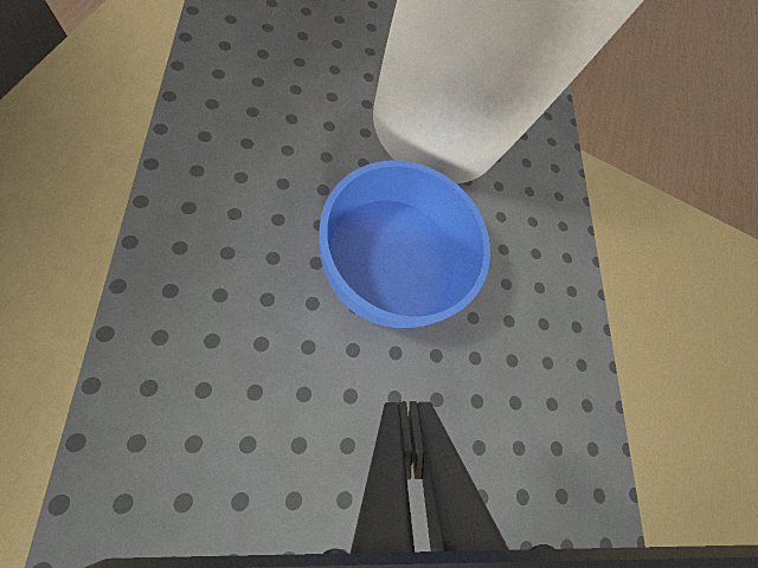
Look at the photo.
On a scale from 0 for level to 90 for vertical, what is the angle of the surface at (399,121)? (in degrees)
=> 87
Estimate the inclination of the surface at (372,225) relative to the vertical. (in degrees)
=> 90
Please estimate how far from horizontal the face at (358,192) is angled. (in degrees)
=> 82
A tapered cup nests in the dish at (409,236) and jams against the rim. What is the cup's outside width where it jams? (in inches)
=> 4.2
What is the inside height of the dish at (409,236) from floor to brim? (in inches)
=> 1.5
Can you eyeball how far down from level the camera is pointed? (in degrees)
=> 68
